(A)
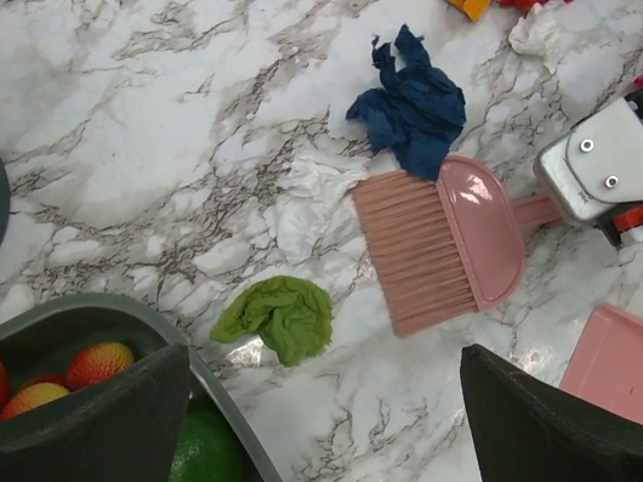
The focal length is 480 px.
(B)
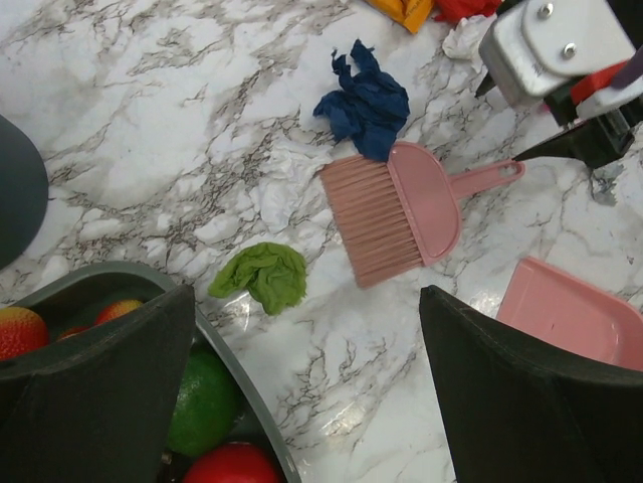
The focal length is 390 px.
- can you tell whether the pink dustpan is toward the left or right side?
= right
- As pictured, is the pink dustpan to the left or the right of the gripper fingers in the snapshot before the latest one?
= right
